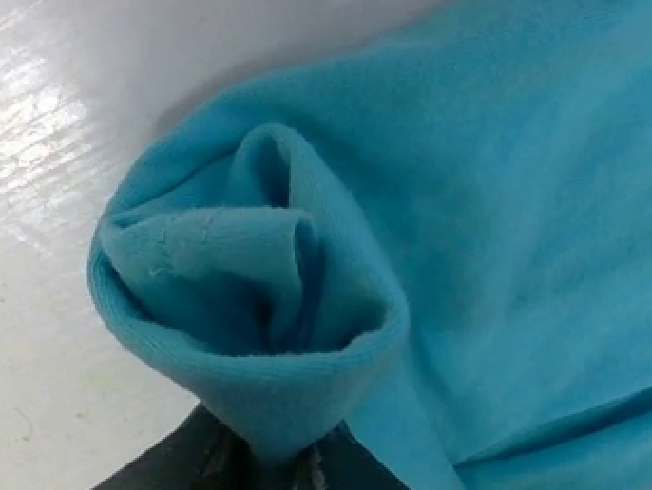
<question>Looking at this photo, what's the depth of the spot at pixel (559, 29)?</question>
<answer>126 millimetres</answer>
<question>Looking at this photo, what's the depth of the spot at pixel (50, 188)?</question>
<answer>136 millimetres</answer>
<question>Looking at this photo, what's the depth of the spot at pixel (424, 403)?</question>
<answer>182 millimetres</answer>
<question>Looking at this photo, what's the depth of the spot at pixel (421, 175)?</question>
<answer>141 millimetres</answer>
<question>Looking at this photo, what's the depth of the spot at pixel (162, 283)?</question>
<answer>118 millimetres</answer>
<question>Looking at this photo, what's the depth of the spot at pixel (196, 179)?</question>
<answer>134 millimetres</answer>
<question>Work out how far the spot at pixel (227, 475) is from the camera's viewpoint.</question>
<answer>98 millimetres</answer>
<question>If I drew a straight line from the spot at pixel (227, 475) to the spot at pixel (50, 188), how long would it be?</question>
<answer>67 millimetres</answer>
